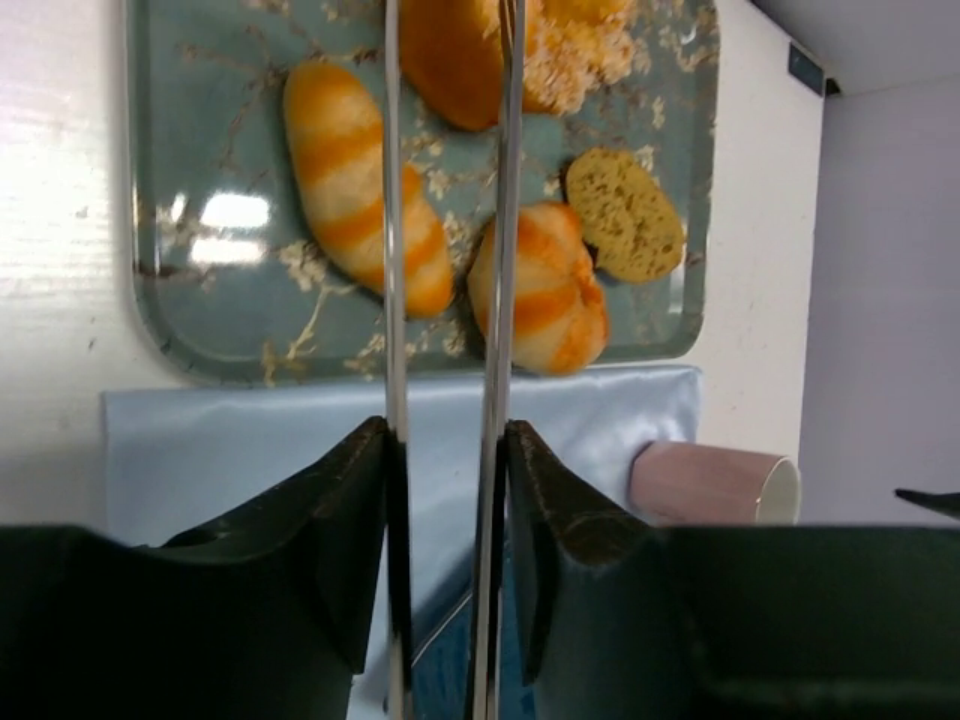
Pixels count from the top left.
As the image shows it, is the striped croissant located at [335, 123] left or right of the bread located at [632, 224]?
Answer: Left.
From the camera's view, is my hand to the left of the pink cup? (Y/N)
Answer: Y.
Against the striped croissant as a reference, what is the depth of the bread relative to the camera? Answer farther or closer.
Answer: Farther.
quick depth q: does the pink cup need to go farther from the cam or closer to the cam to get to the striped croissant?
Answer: Closer.
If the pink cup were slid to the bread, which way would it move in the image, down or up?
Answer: Up.
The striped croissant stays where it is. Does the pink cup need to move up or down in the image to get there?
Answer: Up.
